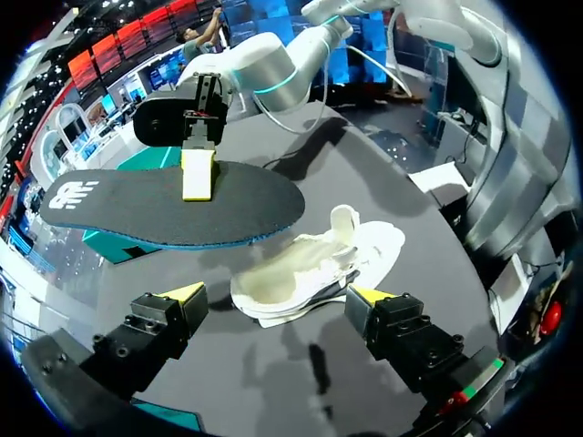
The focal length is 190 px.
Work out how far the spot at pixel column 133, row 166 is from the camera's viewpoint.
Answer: 557 mm
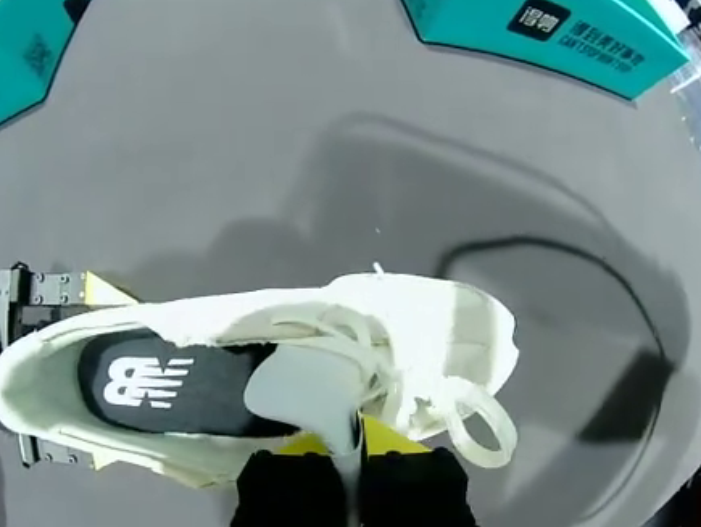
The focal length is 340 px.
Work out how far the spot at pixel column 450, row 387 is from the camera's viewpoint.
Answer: 141 mm
